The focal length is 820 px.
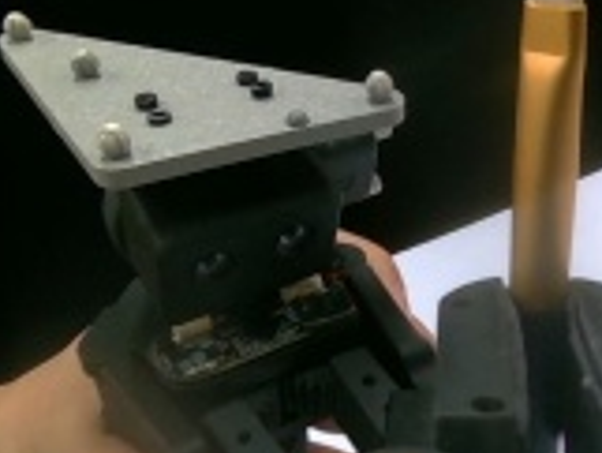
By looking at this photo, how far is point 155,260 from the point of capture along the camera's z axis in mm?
175

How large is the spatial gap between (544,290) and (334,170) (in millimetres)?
94

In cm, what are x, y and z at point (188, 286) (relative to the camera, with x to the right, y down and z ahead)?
(-2.3, 1.3, 18.2)

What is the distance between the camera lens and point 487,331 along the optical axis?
9.0 centimetres

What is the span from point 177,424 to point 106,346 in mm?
28

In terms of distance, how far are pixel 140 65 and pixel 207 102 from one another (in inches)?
0.85

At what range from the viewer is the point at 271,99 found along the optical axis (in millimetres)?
178

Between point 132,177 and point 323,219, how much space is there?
0.150 ft

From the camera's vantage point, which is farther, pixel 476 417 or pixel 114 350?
pixel 114 350

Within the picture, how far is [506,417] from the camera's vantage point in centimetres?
7.2

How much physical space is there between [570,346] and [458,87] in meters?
1.140

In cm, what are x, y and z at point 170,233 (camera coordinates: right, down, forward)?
(-2.5, 0.2, 17.2)

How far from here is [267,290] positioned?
19.6 cm

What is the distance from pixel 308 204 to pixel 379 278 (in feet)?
0.113

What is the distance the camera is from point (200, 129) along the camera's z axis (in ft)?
0.556

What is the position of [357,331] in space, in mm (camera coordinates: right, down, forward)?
(14, 25, 196)

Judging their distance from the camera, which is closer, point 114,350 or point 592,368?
point 592,368

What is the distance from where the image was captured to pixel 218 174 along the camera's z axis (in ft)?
0.593

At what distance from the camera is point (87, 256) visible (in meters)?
1.139

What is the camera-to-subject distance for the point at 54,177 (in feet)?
3.641
